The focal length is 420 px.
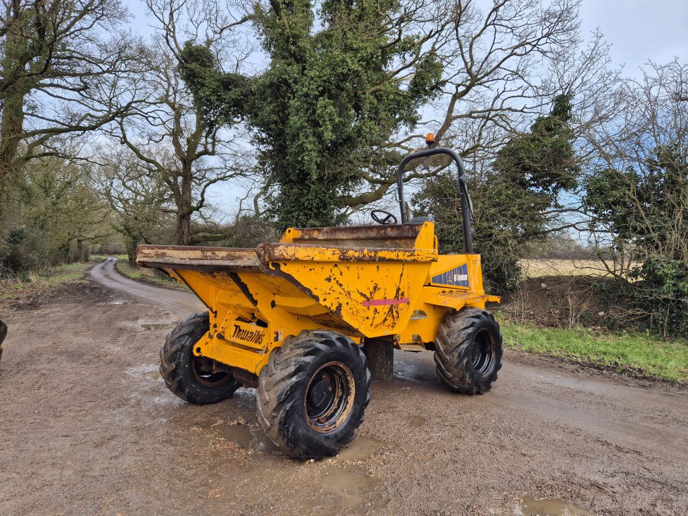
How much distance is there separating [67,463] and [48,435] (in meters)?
0.67

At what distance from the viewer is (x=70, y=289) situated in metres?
15.9

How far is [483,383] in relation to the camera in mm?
4418

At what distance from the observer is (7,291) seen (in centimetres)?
1373

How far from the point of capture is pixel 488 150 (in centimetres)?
1250

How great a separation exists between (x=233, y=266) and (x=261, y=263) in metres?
0.26

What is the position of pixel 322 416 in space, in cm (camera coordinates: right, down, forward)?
(-16, 119, 313)

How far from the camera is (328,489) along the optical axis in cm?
262

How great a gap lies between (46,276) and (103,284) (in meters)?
3.02

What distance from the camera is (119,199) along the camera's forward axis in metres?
27.1

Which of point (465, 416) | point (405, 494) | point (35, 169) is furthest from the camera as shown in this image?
point (35, 169)

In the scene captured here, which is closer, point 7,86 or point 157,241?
point 7,86

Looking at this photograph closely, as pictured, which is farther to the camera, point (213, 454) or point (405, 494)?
point (213, 454)

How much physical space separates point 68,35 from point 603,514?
1717 centimetres

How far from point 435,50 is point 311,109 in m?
5.36

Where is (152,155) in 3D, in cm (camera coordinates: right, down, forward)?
(-976, -521, 2116)

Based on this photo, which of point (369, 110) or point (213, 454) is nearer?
point (213, 454)

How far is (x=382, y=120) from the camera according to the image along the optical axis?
13.9m

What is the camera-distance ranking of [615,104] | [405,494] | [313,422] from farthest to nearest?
1. [615,104]
2. [313,422]
3. [405,494]

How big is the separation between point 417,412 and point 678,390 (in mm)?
3458

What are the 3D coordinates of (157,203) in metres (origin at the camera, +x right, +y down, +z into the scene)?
(-11.13, -3.23, 24.83)

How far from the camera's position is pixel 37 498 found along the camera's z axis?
2484 millimetres

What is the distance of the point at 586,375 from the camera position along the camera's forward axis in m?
5.59
